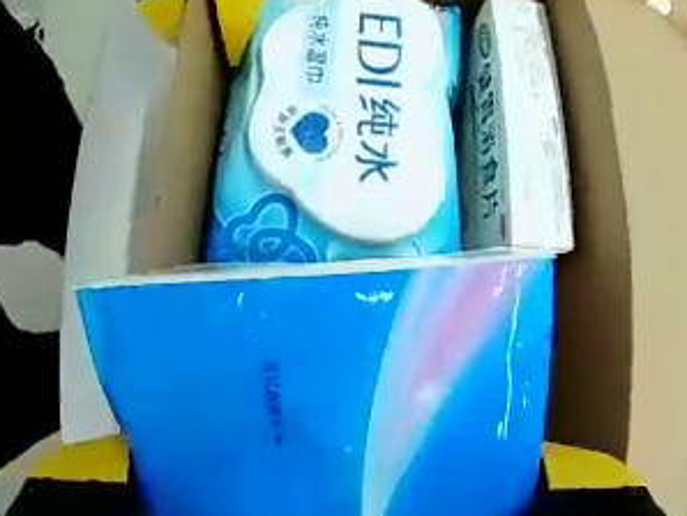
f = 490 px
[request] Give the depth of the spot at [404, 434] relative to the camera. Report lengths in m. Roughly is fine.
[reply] Roughly 0.08 metres.
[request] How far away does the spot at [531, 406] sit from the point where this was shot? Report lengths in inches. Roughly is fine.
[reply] The spot at [531, 406] sits about 3 inches away.
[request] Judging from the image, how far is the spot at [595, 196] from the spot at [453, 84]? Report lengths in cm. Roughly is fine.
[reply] Close to 8 centimetres.
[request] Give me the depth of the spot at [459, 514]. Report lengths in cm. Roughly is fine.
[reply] It's 8 centimetres away.
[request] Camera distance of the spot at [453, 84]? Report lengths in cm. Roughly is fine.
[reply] Its depth is about 20 centimetres.
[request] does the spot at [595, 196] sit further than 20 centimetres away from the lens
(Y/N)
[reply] N
